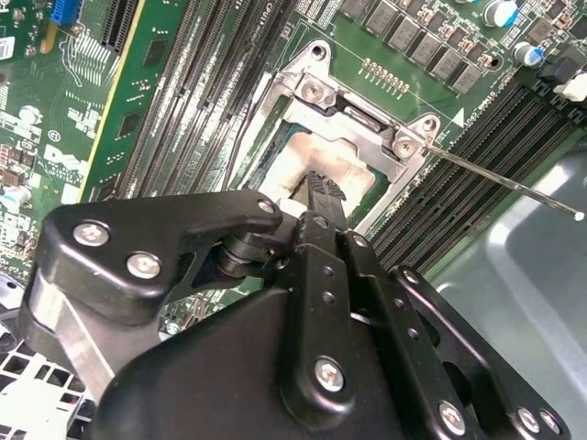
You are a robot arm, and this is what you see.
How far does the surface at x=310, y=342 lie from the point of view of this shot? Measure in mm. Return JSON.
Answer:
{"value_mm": 67}
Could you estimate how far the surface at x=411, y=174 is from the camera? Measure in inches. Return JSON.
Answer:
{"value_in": 6.5}
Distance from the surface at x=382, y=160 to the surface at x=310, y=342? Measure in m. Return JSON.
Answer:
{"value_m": 0.108}
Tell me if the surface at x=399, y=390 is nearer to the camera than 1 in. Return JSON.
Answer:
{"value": false}
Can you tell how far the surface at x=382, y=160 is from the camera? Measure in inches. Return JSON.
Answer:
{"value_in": 6.2}
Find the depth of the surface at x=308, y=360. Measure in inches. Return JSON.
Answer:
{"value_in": 2.4}
